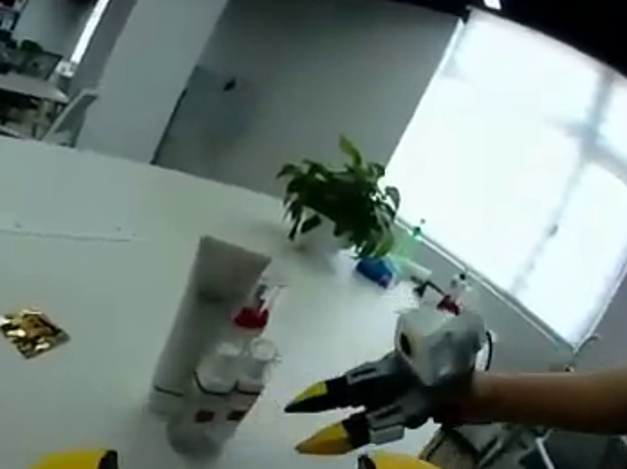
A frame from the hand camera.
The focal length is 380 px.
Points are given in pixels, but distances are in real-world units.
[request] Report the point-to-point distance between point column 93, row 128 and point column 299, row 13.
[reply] 2.12 meters
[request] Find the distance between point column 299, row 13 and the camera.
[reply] 3.18 meters
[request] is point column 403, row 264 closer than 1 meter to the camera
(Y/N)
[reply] N
